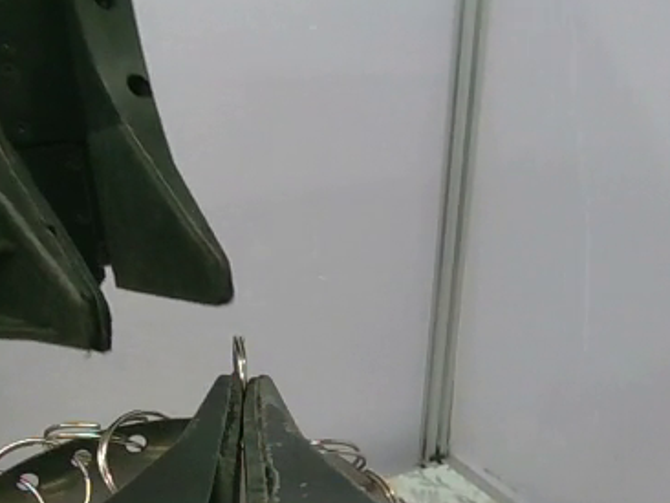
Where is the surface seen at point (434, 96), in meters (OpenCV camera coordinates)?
(0.126, -0.199, 0.960)

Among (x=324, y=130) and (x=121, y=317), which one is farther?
(x=324, y=130)

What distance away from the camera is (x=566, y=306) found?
0.860 m

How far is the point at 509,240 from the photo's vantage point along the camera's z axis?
0.933 m

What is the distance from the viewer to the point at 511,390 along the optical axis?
3.121ft

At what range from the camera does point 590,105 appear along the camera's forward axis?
2.654 feet

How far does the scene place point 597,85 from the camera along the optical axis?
0.800m

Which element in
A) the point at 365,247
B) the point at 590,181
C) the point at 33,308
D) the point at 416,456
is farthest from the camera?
the point at 416,456

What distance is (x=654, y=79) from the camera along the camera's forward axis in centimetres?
74.3

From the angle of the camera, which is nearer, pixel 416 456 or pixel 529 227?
pixel 529 227

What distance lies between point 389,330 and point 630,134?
0.398m

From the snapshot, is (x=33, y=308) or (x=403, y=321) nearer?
(x=33, y=308)

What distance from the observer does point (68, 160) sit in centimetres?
22.4

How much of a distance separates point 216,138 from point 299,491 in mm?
774

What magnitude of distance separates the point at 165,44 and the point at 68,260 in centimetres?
67.0

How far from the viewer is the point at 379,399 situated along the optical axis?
1.030 m

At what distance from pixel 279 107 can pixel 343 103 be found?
0.086m

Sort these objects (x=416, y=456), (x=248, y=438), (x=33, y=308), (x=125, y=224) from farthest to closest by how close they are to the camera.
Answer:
1. (x=416, y=456)
2. (x=125, y=224)
3. (x=33, y=308)
4. (x=248, y=438)

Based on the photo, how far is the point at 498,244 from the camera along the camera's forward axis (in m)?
0.950

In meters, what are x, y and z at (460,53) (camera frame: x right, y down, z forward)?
(0.156, -0.250, 0.954)

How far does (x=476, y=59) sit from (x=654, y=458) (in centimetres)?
51.5

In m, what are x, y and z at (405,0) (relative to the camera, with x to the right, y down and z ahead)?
(0.083, -0.305, 0.910)

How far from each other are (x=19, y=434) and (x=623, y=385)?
0.678 meters
